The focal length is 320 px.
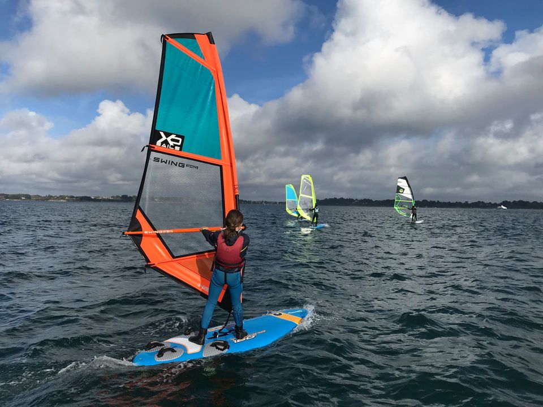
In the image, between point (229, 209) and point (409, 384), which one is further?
point (229, 209)

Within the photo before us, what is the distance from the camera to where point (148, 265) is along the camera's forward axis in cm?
575

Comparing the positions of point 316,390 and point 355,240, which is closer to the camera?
point 316,390

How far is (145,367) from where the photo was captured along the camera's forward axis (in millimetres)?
5129

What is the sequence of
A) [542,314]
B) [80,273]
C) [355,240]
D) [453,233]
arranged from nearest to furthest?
1. [542,314]
2. [80,273]
3. [355,240]
4. [453,233]

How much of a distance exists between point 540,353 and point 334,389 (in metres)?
4.06

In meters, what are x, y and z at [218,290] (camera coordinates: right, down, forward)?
(-0.93, 1.53, 5.65)

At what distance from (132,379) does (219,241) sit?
242cm

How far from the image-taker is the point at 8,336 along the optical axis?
20.9ft

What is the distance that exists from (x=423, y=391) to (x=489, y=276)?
9.31 m

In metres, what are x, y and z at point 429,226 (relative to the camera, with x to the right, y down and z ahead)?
(18.35, 2.73, 37.28)

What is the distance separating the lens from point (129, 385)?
4605 millimetres

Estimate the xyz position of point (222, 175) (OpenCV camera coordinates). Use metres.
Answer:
(-0.96, -0.55, 6.27)

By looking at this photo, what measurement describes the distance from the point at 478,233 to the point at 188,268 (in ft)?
104

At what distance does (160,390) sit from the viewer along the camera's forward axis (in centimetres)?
453

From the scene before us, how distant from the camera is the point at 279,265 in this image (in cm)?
1405

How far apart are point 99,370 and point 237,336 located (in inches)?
91.6

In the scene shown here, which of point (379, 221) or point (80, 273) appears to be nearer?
point (80, 273)

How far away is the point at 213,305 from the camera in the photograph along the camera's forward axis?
5711 millimetres

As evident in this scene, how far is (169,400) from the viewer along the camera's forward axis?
428 cm

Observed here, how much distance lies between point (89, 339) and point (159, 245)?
97.2 inches

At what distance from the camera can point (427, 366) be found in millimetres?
5266

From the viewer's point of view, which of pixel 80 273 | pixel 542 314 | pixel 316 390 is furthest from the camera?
pixel 80 273
